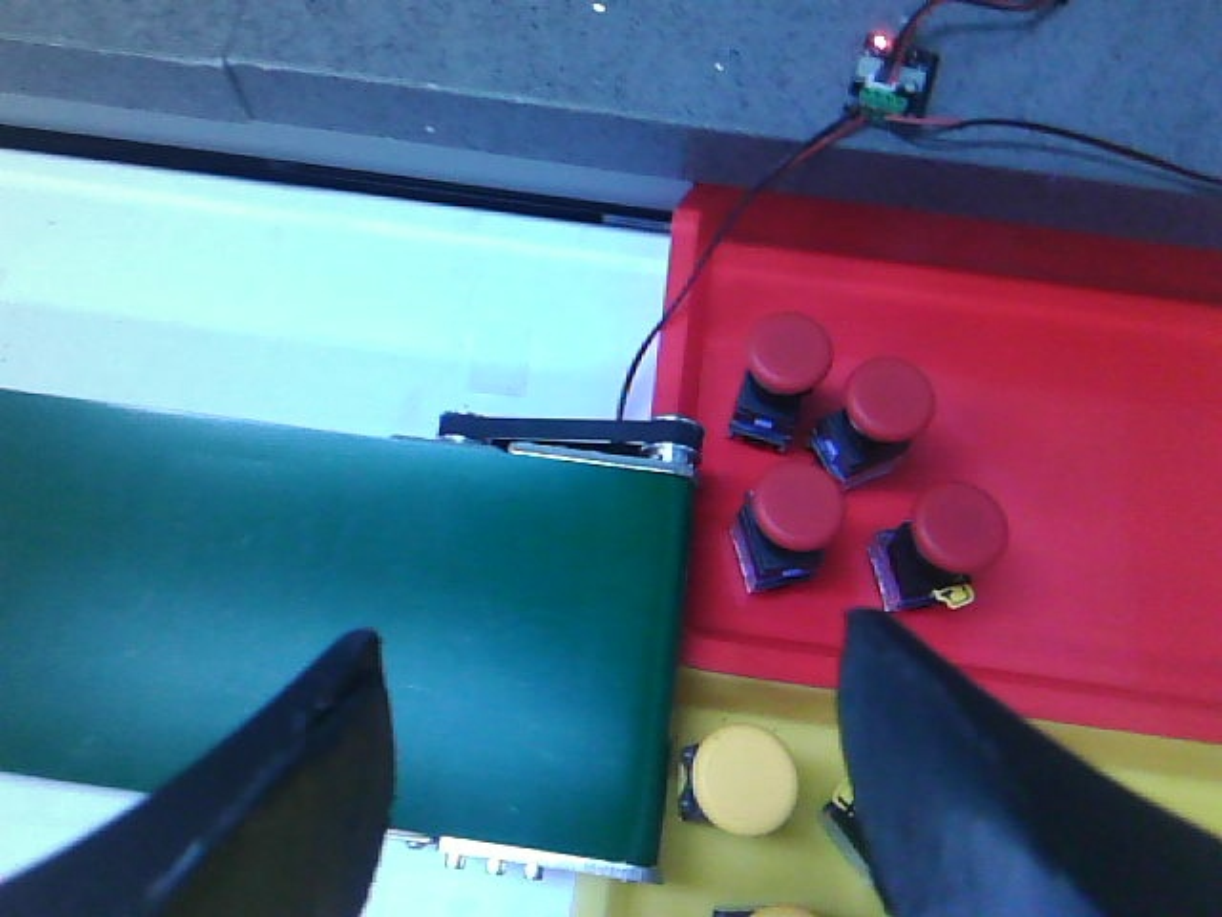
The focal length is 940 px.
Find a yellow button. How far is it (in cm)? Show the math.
Pixel: (745, 774)
Edges: (694, 780), (797, 780)
Span in the image = 797 - 694 = 103 px
Physical span ≈ 3.6 cm
Depth = focal length * physical span / span in the image = 940 * 3.6 / 103 = 32.9 cm
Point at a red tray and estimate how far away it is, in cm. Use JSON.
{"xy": [1066, 348], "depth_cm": 48.9}
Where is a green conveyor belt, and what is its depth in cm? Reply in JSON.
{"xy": [188, 558], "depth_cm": 36.9}
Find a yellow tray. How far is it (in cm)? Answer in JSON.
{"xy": [711, 868], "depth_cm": 39.3}
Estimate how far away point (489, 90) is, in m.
0.428
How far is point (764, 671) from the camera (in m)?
0.394
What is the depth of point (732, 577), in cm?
43.9
